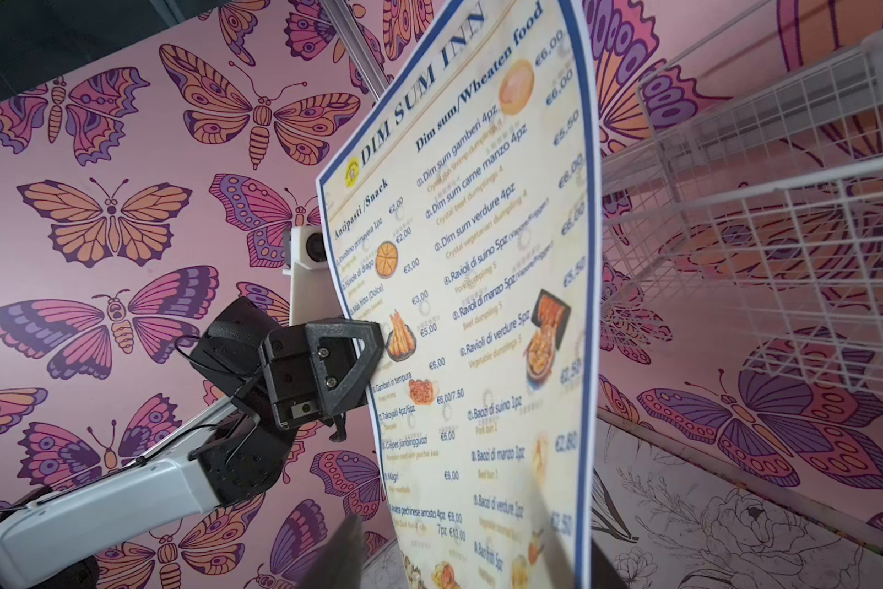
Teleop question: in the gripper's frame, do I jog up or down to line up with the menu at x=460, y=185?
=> up
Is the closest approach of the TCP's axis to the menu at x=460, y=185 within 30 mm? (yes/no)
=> no
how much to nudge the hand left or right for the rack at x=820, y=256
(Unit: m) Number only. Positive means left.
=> -0.283
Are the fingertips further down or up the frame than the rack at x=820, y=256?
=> down
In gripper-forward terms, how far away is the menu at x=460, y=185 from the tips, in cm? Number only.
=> 9.8
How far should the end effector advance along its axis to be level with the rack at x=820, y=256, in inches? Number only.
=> 8.7
